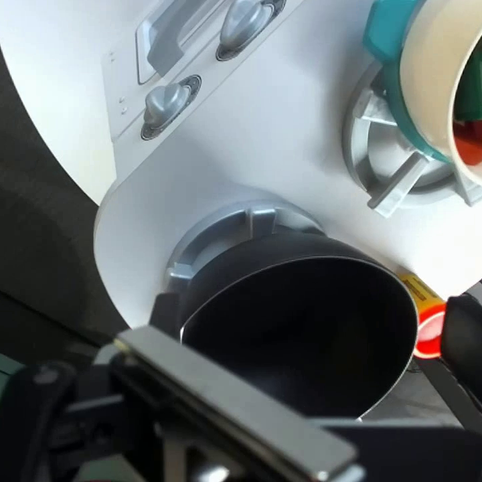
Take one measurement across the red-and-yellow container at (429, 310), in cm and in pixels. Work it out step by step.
Physical size ~ 6.5 cm
Opposite edges: (419, 279), (435, 358)
Size in the image = sqrt((435 - 419)**2 + (358 - 279)**2) = 81 px
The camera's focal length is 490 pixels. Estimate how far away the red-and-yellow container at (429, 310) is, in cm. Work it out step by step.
Distance = focal length * physical size / size in the image = 490 * 6.5 / 81 = 39.3 cm
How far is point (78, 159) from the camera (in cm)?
75.0
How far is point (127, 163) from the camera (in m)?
0.33
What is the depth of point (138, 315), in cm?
37.3
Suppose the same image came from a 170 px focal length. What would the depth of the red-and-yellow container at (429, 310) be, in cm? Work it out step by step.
Distance = focal length * physical size / size in the image = 170 * 6.5 / 81 = 13.6 cm
